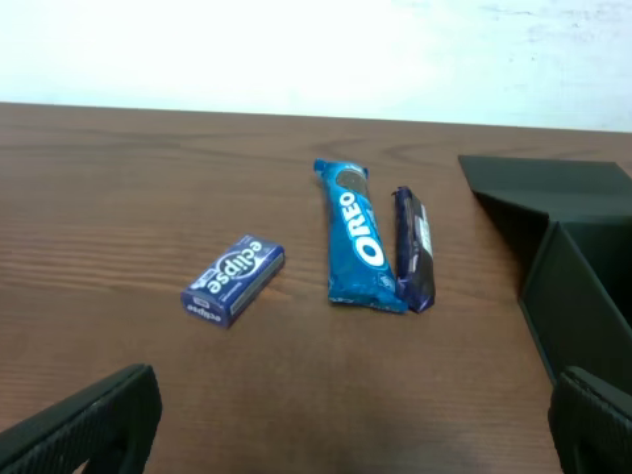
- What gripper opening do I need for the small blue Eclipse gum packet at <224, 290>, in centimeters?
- Probably around 4.0 cm.
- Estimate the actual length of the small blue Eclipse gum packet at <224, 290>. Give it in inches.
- Around 3.1 in, longest side.
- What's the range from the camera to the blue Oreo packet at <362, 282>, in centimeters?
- Approximately 30.0 cm.
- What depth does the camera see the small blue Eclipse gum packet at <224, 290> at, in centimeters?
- It's about 29.7 cm away.
